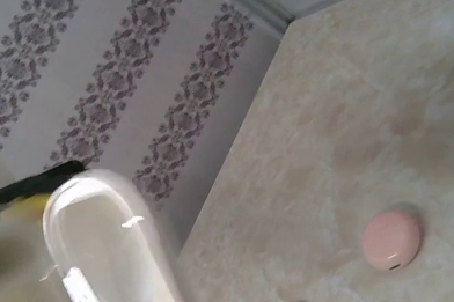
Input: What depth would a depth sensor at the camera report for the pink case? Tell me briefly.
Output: The pink case sits 0.347 m from the camera.
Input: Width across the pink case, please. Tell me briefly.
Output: The width across the pink case works out to 0.049 m.
